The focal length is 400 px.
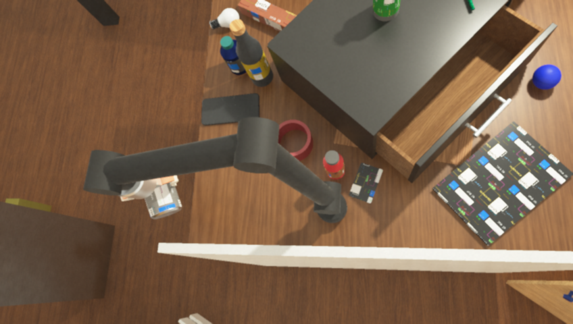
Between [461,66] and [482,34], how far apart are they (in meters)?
0.098

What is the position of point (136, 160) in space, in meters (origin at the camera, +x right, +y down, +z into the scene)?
(-0.212, -0.002, 0.564)

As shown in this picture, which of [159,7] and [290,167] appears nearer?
[290,167]

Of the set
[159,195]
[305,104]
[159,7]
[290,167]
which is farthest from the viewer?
[159,7]

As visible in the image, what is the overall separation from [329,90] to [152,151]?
16.33 inches

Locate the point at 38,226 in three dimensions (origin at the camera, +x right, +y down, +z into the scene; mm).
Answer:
(-940, 245, 1513)

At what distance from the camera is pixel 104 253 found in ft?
6.207

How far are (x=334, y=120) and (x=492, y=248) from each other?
0.441 metres

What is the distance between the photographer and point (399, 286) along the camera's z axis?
1.664 metres

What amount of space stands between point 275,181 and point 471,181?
44.9 centimetres

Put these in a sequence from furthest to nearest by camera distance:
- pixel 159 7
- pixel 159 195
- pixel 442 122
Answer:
1. pixel 159 7
2. pixel 442 122
3. pixel 159 195

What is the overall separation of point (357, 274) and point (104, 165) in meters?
1.345

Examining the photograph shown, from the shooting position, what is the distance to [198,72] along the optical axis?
214.0 centimetres

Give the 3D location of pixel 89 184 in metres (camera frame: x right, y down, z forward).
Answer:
(-0.287, 0.033, 0.581)

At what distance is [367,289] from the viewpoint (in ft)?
5.527

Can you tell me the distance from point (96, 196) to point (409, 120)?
5.577 feet

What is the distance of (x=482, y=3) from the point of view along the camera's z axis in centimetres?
82.8

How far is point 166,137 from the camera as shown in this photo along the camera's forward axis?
6.780ft

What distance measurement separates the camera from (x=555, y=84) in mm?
884

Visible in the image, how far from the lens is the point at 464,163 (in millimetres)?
896

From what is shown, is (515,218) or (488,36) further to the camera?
(488,36)

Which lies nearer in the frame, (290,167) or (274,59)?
(290,167)

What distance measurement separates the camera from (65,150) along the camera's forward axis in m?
2.159
